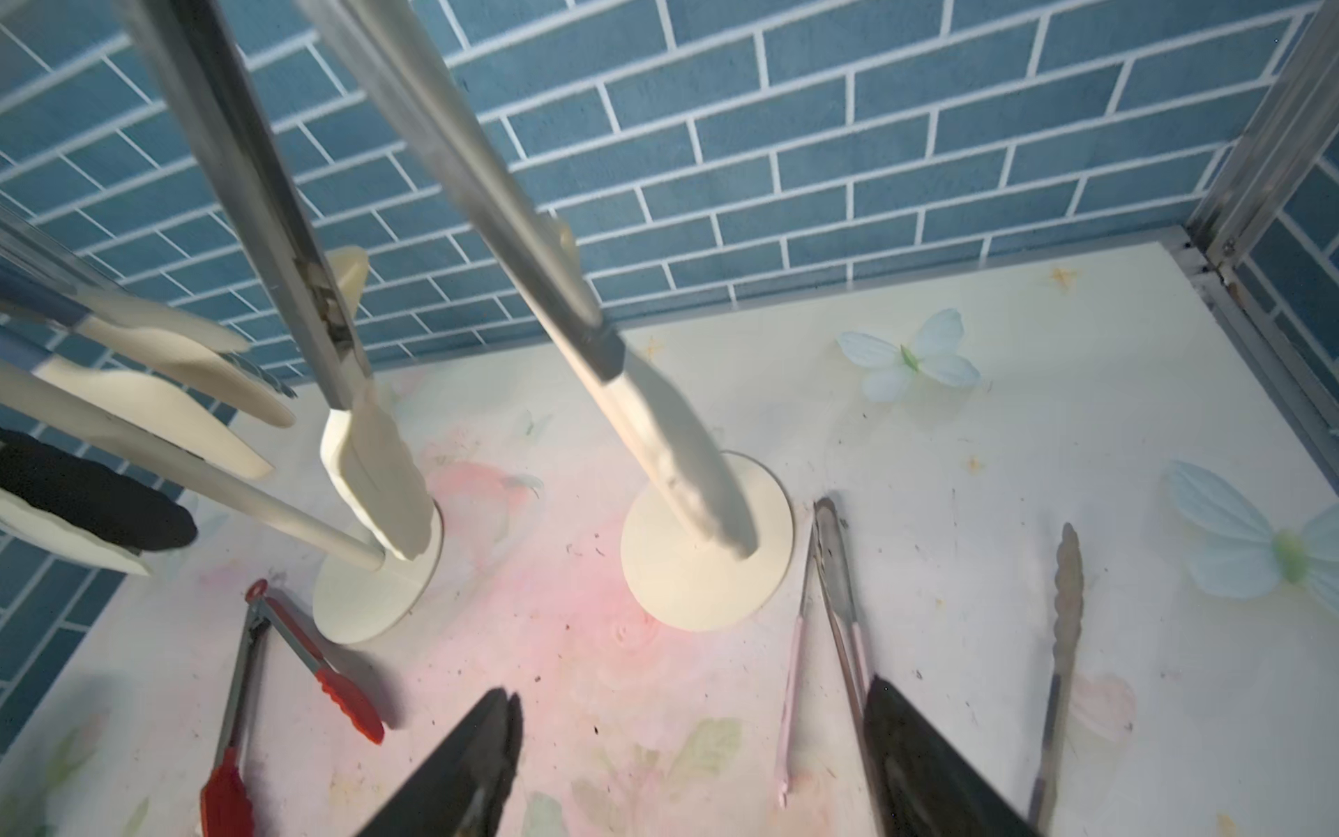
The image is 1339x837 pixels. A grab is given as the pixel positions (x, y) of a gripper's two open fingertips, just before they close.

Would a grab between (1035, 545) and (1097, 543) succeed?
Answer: Yes

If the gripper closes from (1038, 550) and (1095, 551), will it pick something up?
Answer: Yes

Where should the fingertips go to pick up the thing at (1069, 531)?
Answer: [[1041, 552], [1095, 553]]

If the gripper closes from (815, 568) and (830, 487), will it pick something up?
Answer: No

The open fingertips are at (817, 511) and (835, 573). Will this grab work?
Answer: No

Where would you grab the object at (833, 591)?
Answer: [[794, 540], [859, 541]]

